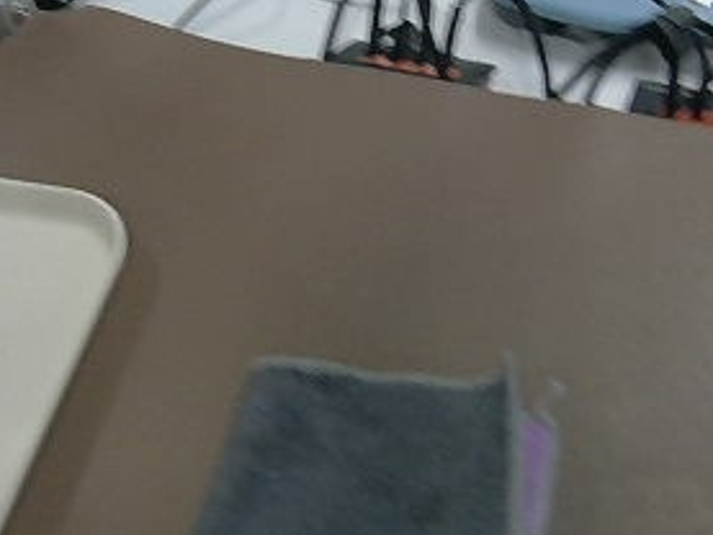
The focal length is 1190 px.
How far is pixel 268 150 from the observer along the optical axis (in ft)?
1.833

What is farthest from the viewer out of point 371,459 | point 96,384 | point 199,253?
point 199,253

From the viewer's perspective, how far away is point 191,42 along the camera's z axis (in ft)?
1.988

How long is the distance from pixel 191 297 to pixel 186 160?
79mm

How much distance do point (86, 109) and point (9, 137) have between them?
39mm

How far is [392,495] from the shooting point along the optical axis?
0.442 metres

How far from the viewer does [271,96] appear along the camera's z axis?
1.900ft

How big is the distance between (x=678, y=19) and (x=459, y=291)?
0.209 meters

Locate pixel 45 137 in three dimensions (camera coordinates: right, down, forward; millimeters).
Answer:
(-150, -63, 572)

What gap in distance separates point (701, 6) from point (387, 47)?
18.4cm

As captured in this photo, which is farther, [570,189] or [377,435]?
[570,189]

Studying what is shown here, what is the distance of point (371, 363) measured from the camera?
486mm

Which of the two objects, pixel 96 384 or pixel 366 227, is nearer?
pixel 96 384

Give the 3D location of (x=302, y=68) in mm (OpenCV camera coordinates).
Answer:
(-27, -99, 590)

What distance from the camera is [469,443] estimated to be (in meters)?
0.452

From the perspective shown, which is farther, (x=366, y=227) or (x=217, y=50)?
(x=217, y=50)

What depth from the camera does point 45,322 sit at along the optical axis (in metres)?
0.509

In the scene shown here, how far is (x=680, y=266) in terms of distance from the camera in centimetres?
50.4

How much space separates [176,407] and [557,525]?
6.17 inches

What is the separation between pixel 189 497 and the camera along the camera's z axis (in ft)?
1.500

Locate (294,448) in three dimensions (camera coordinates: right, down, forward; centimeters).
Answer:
(-2.4, 6.9, 45.5)

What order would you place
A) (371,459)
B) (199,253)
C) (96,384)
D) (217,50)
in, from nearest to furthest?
1. (371,459)
2. (96,384)
3. (199,253)
4. (217,50)

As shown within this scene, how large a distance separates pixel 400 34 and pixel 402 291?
240mm
